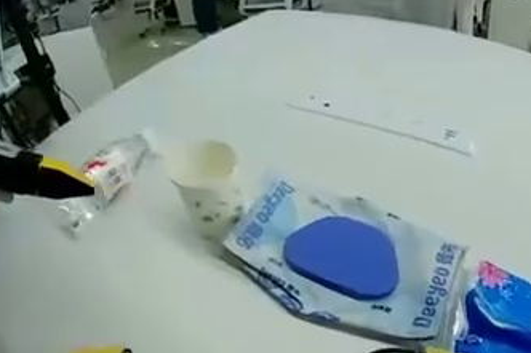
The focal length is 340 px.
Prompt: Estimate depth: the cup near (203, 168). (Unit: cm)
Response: 34cm.

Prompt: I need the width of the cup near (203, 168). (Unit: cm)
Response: Probably around 5cm.

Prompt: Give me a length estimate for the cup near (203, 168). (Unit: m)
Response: Best guess, 0.10m.

